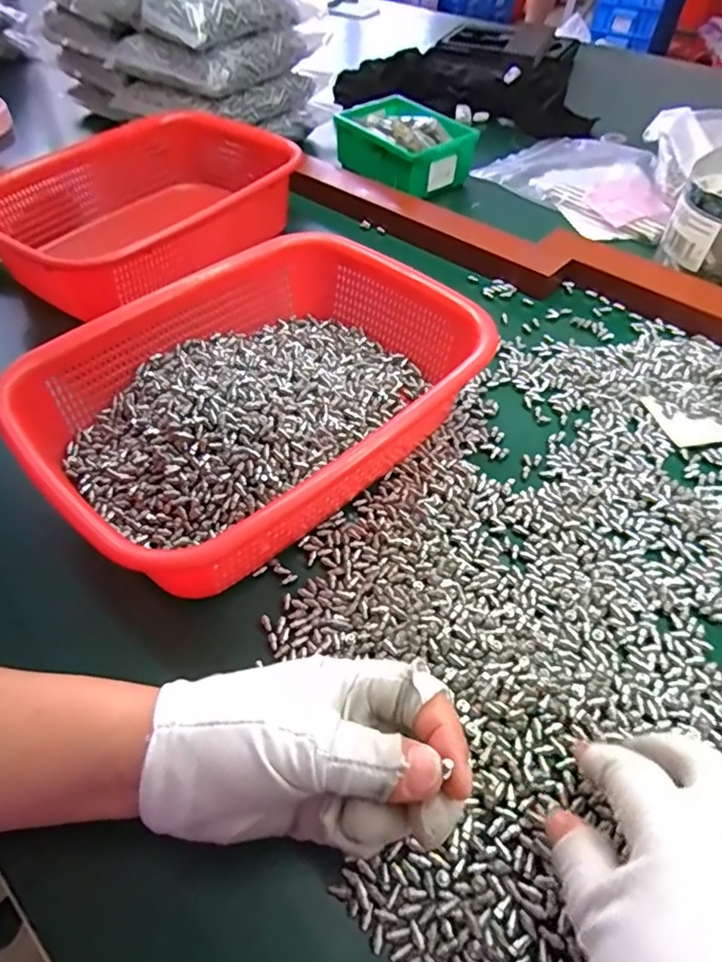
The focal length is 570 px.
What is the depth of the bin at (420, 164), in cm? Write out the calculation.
Edges: (333, 117), (470, 170)
Actual span ≈ 17.0 cm
Span in pixels = √((470 - 333)² + (170 - 117)²) = 147 px
Distance = focal length · actual span / span in pixels = 570 · 17.0 / 147 = 65.9 cm
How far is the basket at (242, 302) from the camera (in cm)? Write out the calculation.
Edges: (65, 520), (416, 269)
Actual span ≈ 28.8 cm
Span in pixels = √((416 - 65)² + (520 - 269)²) = 432 px
Distance = focal length · actual span / span in pixels = 570 · 28.8 / 432 = 38.0 cm
